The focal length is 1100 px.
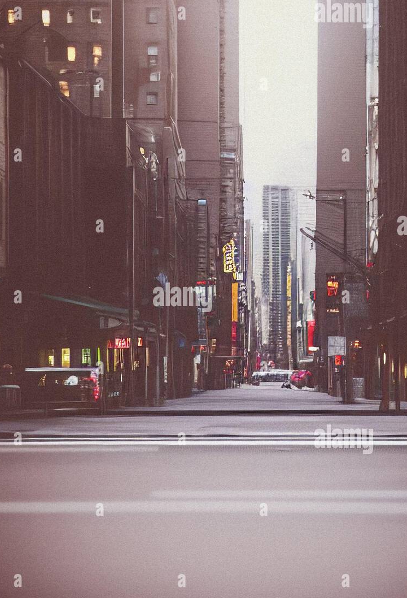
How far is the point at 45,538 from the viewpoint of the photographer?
10.1 meters

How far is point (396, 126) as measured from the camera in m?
66.1

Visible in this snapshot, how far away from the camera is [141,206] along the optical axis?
67204mm

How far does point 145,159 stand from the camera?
70.5 m

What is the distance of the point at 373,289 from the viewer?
67.3 meters

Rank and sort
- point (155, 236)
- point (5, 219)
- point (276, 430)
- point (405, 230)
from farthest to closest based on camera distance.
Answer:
point (155, 236), point (405, 230), point (5, 219), point (276, 430)

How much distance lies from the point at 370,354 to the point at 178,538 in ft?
208

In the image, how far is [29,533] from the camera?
10.4m

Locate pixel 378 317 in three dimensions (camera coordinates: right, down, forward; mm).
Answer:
(10669, 1120, 67087)

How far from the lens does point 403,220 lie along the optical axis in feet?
193

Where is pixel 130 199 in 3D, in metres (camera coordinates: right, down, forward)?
(-3.48, -4.71, 52.09)

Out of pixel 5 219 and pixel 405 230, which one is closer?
pixel 5 219

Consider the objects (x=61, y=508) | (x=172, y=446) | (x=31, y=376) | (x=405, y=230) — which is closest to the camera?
(x=61, y=508)

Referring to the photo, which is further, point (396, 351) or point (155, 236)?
point (155, 236)

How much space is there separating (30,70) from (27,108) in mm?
2012

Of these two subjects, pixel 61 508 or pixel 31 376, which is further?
pixel 31 376

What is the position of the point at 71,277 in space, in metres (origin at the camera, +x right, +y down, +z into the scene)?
(-6.61, -1.06, 54.95)

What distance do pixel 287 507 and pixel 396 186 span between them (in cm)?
5545

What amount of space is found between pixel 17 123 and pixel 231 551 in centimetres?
3742

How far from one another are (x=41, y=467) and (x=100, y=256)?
46.2 metres

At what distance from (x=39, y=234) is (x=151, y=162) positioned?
23376mm

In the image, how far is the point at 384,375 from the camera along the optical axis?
38.8 meters

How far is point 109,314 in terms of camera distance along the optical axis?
50297 mm
